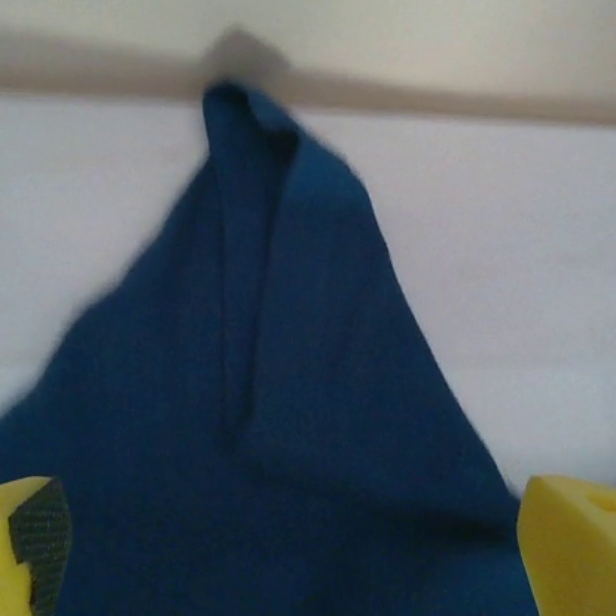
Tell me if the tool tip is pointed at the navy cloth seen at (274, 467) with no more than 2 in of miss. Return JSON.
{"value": false}

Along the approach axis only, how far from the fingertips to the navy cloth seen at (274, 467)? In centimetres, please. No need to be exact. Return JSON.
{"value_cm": 9}

